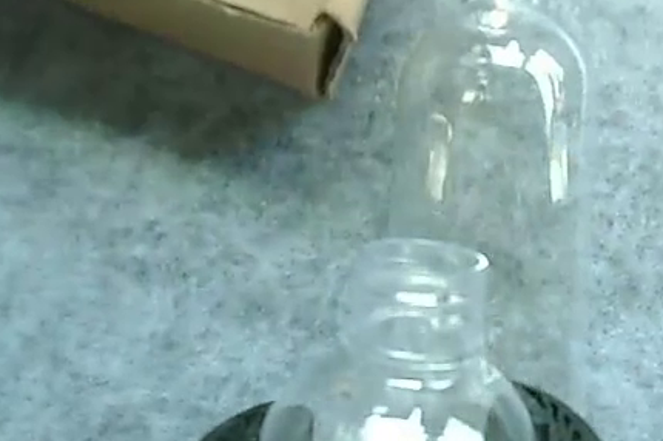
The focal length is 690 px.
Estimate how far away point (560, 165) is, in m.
0.164
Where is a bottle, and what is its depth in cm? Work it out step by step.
Pixel: (491, 96)
Endpoints: (395, 160), (582, 160)
Apparent size = 582 − 395 = 187 px
Physical size ≈ 4.4 cm
Depth = focal length × physical size / apparent size = 690 × 4.4 / 187 = 16.2 cm
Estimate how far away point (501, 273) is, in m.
0.162
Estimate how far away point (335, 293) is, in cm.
15.6
